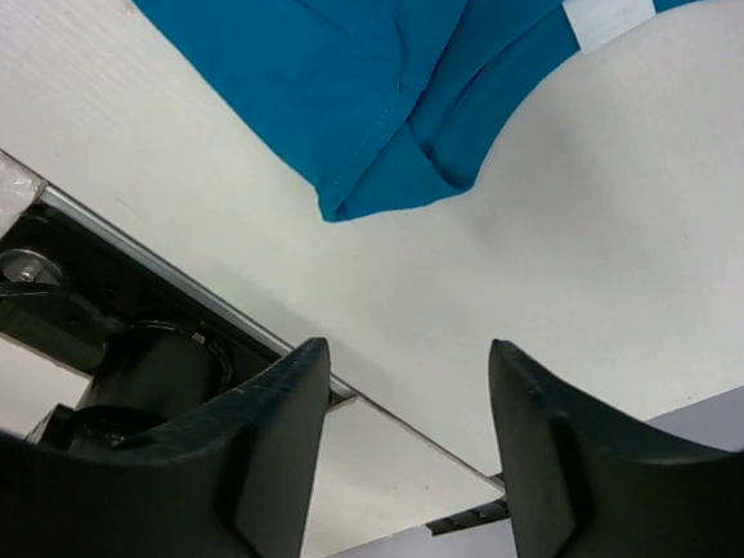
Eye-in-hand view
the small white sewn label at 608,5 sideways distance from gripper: right: 6.7 centimeters
